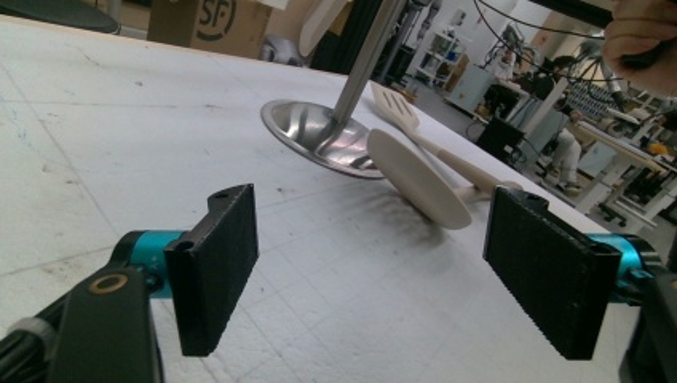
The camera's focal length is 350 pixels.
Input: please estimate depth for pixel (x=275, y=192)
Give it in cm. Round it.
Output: 24 cm
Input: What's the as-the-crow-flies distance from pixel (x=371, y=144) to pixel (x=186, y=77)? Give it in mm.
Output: 201 mm
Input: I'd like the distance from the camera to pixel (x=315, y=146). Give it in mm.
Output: 311 mm
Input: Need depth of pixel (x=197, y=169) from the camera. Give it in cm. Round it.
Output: 22 cm
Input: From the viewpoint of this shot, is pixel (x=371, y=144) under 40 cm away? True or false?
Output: true
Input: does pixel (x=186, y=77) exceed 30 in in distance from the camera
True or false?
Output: false
